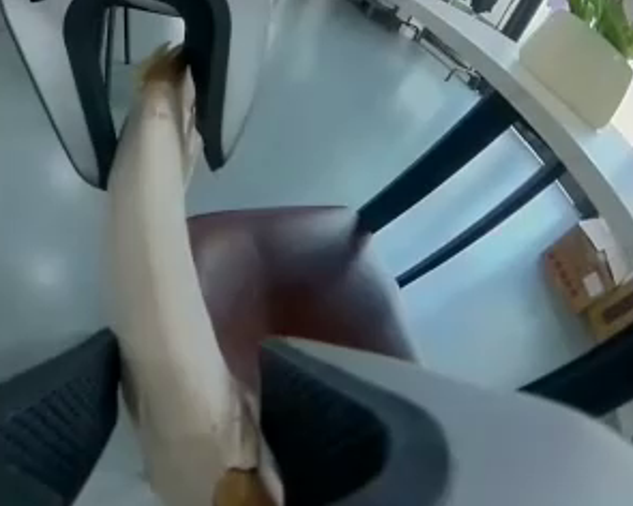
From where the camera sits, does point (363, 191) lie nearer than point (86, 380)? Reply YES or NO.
NO
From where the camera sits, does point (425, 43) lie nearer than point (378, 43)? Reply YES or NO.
NO
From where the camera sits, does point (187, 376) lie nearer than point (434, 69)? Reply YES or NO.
YES
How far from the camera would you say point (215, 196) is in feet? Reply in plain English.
The camera sees point (215, 196) at a depth of 3.5 ft.
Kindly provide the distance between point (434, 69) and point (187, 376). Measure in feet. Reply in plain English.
The distance separating point (434, 69) and point (187, 376) is roughly 12.7 ft.
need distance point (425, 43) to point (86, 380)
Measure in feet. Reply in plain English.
The estimated distance from point (86, 380) to point (425, 43) is 15.3 ft.
